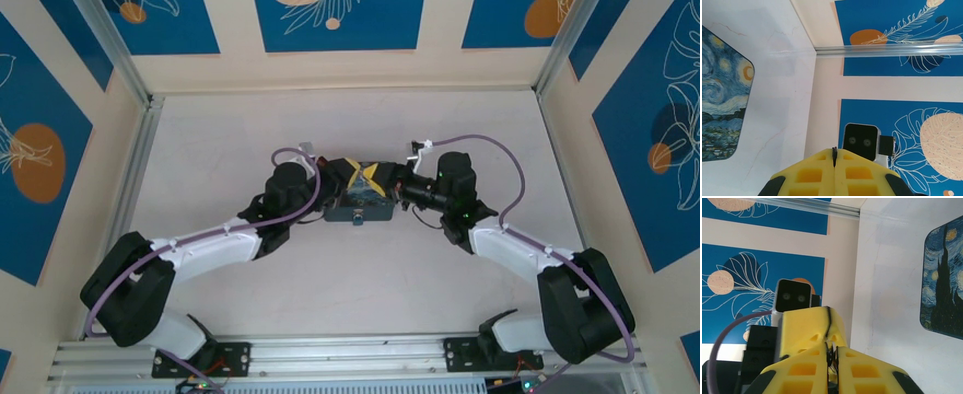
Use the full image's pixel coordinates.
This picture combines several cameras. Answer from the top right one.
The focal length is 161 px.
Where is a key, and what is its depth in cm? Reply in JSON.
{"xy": [833, 152], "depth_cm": 8.4}
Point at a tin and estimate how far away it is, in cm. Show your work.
Pixel: (722, 93)
Edge pixels: (728, 44), (728, 158)
Size in the image = 158 − 44 = 114 px
Actual size ≈ 13.2 cm
Distance = focal length × actual size / size in the image = 161 × 13.2 / 114 = 18.6 cm
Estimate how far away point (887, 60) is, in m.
0.743
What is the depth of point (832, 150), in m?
0.087
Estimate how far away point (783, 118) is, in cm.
46.8
